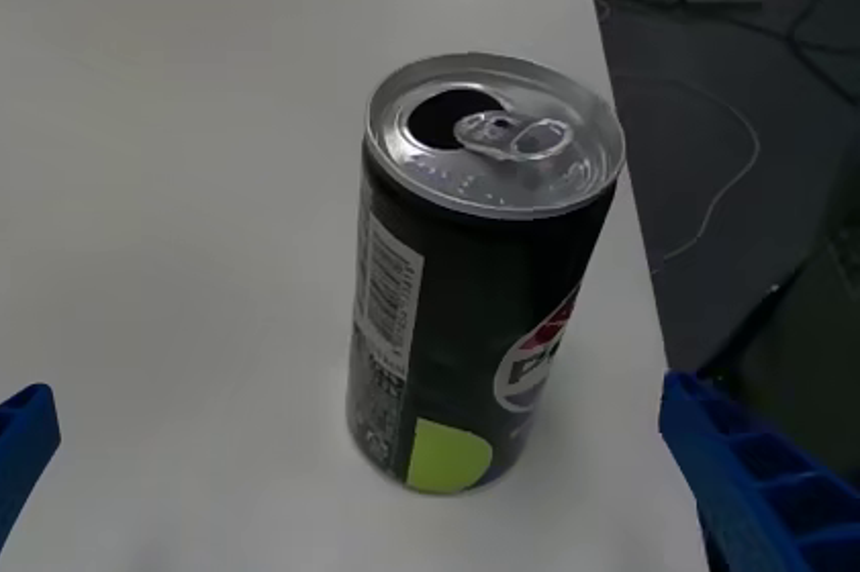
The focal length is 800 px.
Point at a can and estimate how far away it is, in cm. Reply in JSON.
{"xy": [481, 215], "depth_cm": 14.5}
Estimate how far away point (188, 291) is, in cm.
26.1
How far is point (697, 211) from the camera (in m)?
1.480
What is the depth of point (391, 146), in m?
0.158
